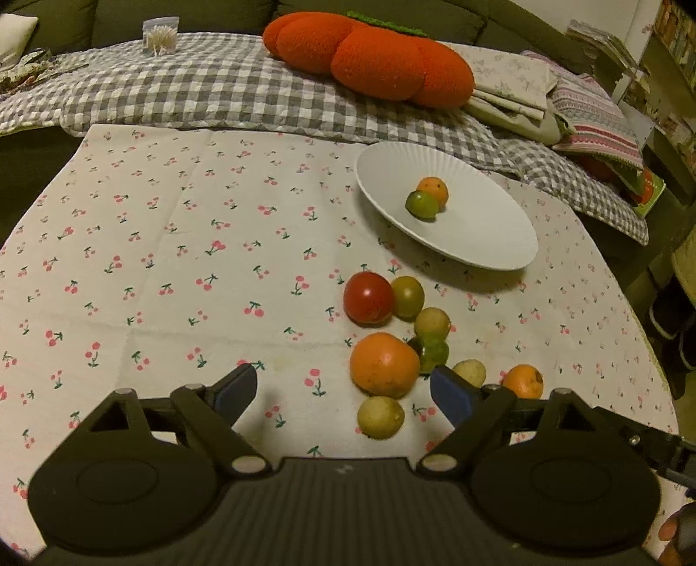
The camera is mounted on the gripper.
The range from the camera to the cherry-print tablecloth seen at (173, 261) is 8.9 in.
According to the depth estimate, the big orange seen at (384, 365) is 7.1 in from the camera.
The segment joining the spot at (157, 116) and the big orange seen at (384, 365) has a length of 16.0 in.
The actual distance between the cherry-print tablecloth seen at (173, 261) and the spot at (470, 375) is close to 9.2 in.
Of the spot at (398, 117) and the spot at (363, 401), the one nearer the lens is the spot at (363, 401).
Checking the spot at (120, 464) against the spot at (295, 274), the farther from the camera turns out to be the spot at (295, 274).
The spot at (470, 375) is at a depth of 8.1 in.
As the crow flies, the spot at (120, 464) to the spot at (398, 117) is 19.2 in.
